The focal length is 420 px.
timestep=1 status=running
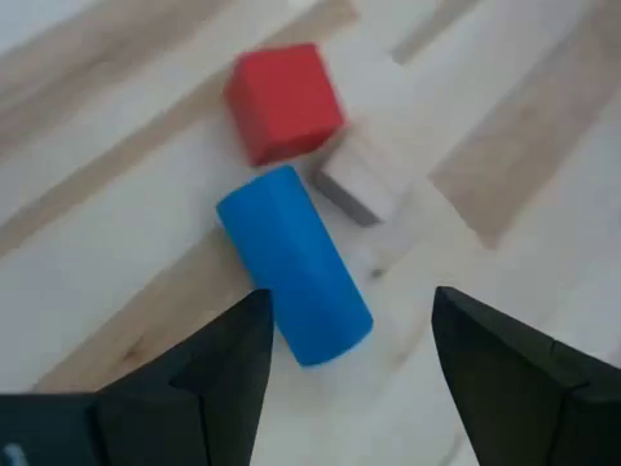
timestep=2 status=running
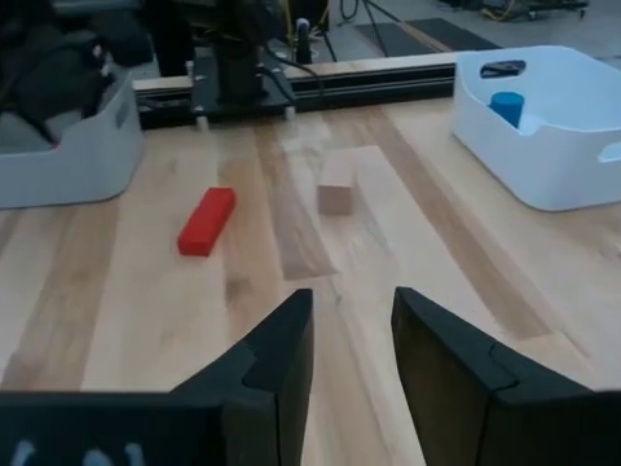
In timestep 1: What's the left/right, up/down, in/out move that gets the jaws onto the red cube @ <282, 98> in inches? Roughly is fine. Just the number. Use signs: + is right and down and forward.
(-1, -2, 2)
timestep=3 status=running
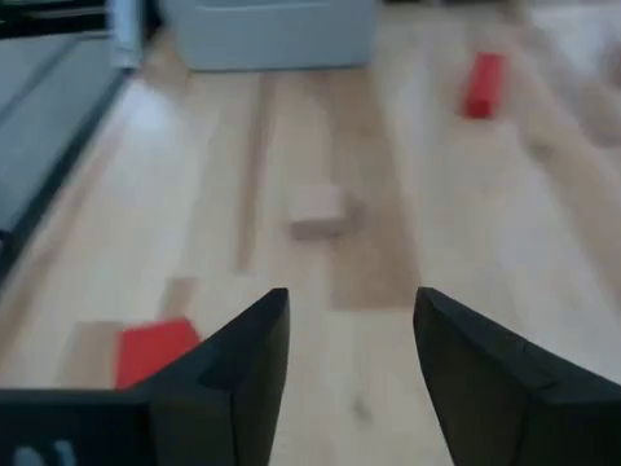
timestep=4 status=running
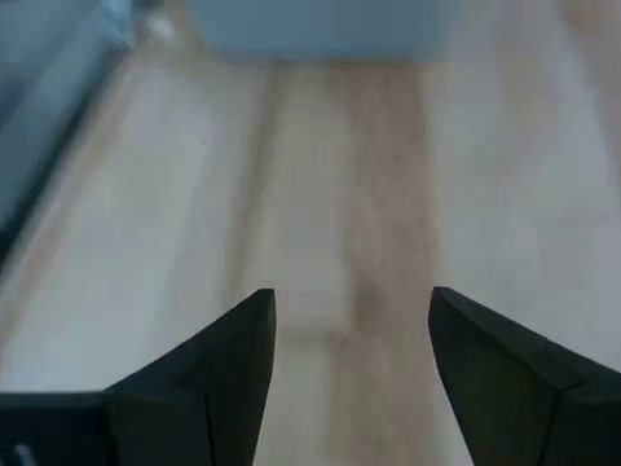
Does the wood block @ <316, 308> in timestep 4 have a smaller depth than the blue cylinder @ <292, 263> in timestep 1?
nope
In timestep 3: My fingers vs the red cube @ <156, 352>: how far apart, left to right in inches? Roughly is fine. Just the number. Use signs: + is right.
-3
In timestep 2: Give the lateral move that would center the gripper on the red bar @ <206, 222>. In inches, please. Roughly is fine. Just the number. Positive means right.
-4
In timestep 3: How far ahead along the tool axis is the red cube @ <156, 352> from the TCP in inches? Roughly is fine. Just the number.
2
